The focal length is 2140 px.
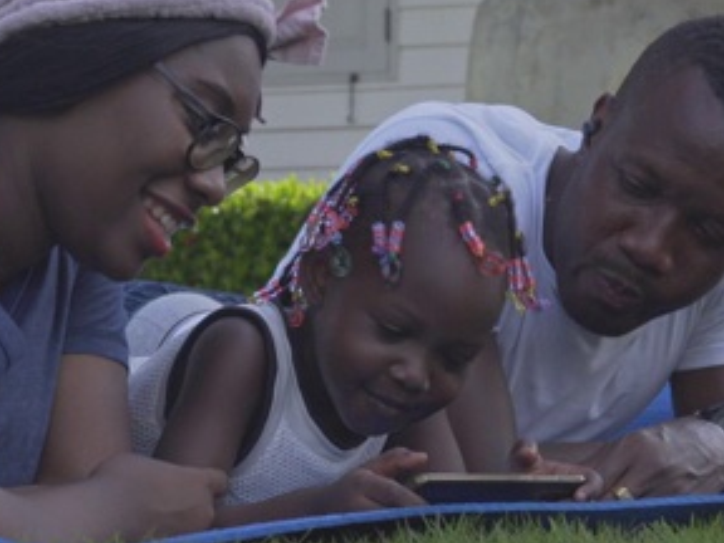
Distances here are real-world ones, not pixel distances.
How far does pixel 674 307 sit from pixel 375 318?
617mm

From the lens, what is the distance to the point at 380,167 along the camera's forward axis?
4276mm

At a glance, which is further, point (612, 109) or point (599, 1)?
point (599, 1)

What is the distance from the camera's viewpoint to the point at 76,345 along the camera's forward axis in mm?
3755

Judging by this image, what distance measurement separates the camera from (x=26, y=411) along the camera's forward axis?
361 cm

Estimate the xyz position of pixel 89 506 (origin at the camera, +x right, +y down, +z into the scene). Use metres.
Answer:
(-0.43, 0.37, 3.35)

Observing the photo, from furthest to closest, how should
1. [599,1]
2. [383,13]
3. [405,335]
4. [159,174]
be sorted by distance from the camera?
[383,13], [599,1], [405,335], [159,174]

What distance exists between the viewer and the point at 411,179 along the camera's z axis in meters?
4.19

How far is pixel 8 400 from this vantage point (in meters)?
3.58

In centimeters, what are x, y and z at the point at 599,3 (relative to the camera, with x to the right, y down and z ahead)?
(77, -87, 700)

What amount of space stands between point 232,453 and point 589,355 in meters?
0.87

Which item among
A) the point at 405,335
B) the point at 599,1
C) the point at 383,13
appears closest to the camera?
the point at 405,335

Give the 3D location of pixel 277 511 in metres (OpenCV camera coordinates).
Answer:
(-0.15, 0.42, 3.79)

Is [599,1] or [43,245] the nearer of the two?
[43,245]

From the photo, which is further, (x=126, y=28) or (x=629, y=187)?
(x=629, y=187)

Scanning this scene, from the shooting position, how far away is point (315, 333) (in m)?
4.16

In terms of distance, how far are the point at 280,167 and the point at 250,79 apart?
22.7 feet

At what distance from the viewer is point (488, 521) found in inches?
146

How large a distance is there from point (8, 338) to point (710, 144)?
143 cm

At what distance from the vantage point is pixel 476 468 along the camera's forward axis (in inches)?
168

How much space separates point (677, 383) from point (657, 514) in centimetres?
100

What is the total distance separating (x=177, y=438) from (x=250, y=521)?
11.3 inches

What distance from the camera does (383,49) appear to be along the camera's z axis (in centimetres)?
1044
